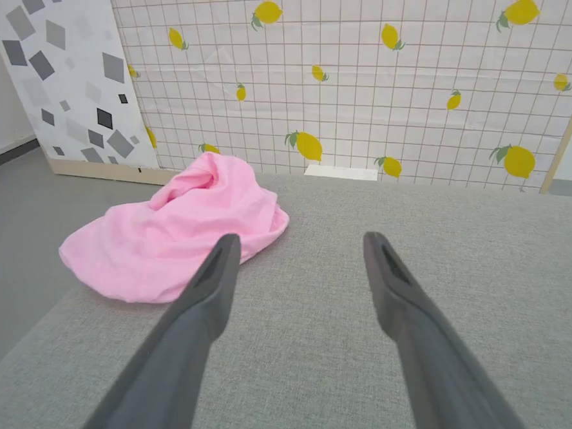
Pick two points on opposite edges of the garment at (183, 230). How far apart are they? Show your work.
True size ~ 18.8 cm
Endpoints: (88, 286), (259, 187)
Size in the image = sqrt((259 - 88)**2 + (286 - 187)**2) = 198 px
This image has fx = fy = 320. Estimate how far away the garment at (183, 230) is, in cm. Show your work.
Distance from the camera = focal length * true size / size in the image = 320 * 18.8 / 198 = 30.4 cm
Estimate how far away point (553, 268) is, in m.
0.293
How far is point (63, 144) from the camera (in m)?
1.249
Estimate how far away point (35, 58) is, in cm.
104.4
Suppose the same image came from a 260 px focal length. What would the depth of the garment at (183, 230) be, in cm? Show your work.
Distance from the camera = focal length * true size / size in the image = 260 * 18.8 / 198 = 24.7 cm
